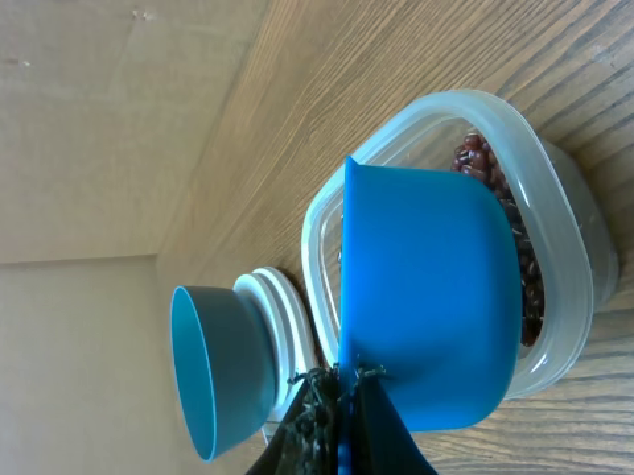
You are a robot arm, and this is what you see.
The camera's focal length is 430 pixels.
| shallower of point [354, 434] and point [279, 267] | Point [354, 434] |
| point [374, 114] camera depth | 30.7 centimeters |
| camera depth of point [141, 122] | 62.0 centimeters |
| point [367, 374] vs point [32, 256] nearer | Point [367, 374] |
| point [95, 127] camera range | 61.0 centimeters |
